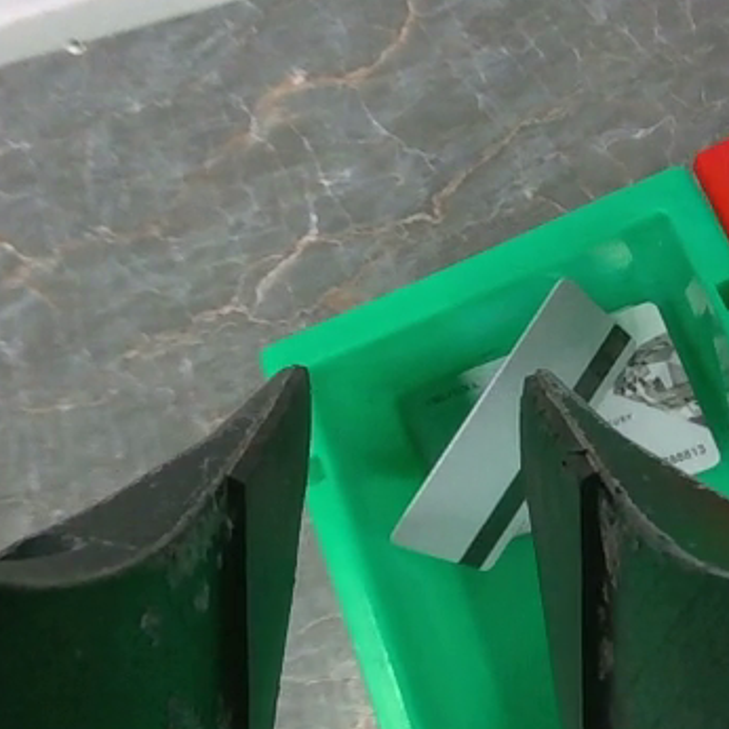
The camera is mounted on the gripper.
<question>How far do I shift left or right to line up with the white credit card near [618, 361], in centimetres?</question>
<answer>Right: 6.4 cm</answer>
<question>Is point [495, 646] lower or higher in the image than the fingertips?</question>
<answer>Lower</answer>
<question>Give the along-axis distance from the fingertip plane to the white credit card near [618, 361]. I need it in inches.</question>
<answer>2.6 in</answer>
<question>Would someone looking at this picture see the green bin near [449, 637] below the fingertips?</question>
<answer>Yes</answer>
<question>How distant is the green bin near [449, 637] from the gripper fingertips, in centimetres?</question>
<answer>11.7 cm</answer>
